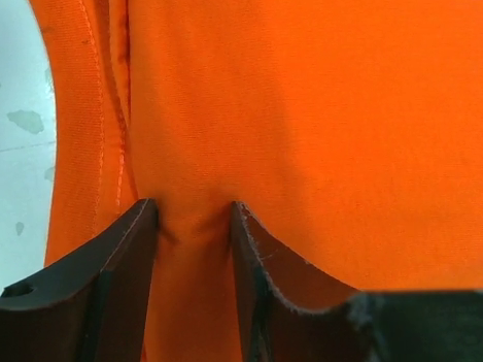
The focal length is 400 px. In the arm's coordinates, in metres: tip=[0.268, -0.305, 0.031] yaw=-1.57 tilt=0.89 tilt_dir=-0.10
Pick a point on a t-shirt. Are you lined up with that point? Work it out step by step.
T-shirt: pixel (332, 77)
Where the gripper would land if it went straight down: (192, 208)
Offset right in the image ~ 0.051 m
Offset up in the image ~ 0.049 m
Image right, in the arm's axes = (cos(yaw), sin(yaw)) = (cos(-1.57), sin(-1.57)) = (0.001, -1.000)
Image up, in the arm's axes = (-sin(yaw), cos(yaw)) = (1.000, 0.001)
Move = offset right * image right + offset up * image up = 0.051 * (0.001, -1.000) + 0.049 * (1.000, 0.001) = (0.049, -0.051) m
New position = tip + move = (0.268, -0.305) + (0.049, -0.051) = (0.317, -0.356) m
Length of the move = sqrt(0.049**2 + (-0.051)**2) = 0.071 m
Lined up (within 0.02 m)? 0.071 >= 0.02, so no
